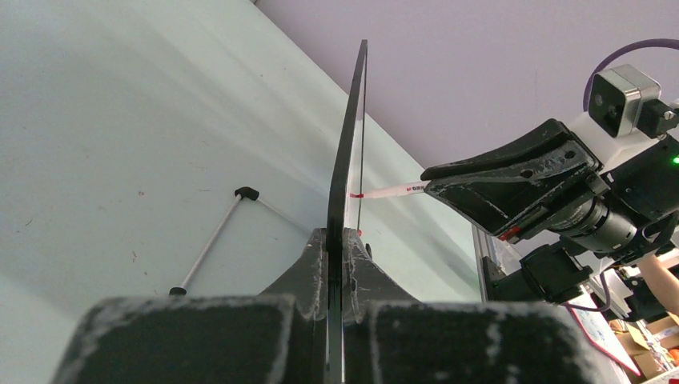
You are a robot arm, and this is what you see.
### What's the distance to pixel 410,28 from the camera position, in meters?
Depth: 0.725 m.

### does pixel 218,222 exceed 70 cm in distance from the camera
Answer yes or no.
No.

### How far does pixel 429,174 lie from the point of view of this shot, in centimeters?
That's 30.5 cm.

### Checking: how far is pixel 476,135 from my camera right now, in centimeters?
Depth: 79.2 cm.

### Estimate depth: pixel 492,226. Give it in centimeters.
Roughly 30.7 cm from the viewpoint.

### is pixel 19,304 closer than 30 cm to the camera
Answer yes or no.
Yes.

